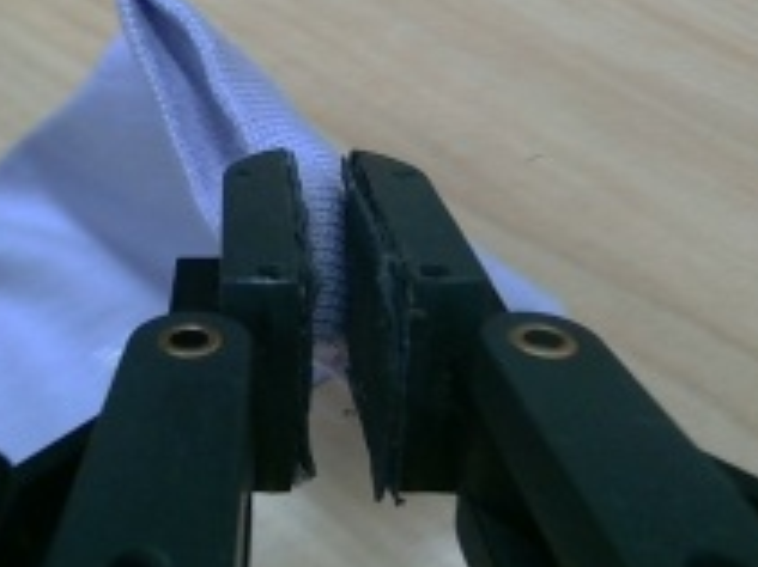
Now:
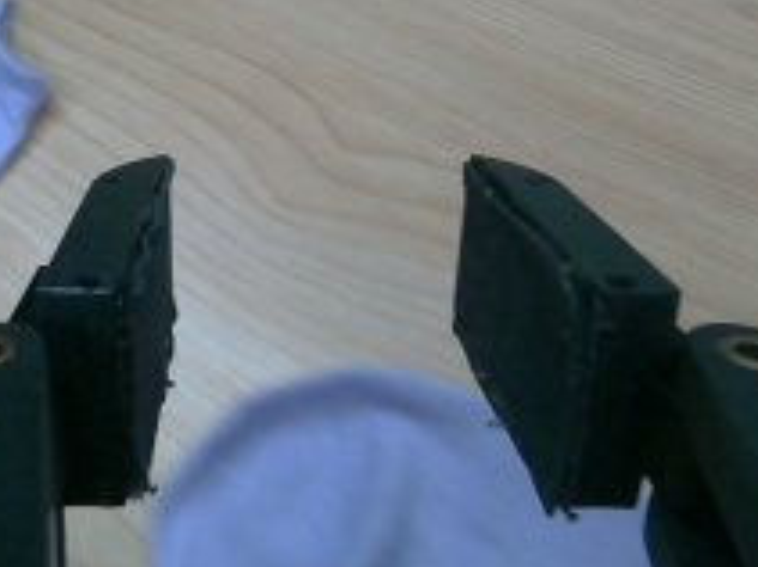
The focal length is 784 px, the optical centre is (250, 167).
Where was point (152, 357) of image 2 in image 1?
on the gripper
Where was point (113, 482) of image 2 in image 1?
on the gripper
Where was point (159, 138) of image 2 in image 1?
hidden
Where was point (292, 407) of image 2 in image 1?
out of view
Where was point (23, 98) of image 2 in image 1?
hidden
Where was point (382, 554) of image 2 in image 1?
out of view
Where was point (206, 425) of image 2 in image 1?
out of view
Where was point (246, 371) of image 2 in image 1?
out of view
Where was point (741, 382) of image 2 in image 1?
on the gripper
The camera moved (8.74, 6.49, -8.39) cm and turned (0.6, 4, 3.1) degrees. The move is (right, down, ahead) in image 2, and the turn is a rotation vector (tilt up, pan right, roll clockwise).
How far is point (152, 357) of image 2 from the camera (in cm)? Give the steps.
In image 1: it moves with the camera, so can't triangulate
Estimated depth ≈ 8.3 cm
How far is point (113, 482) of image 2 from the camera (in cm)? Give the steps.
In image 1: it moves with the camera, so can't triangulate
Estimated depth ≈ 7.6 cm
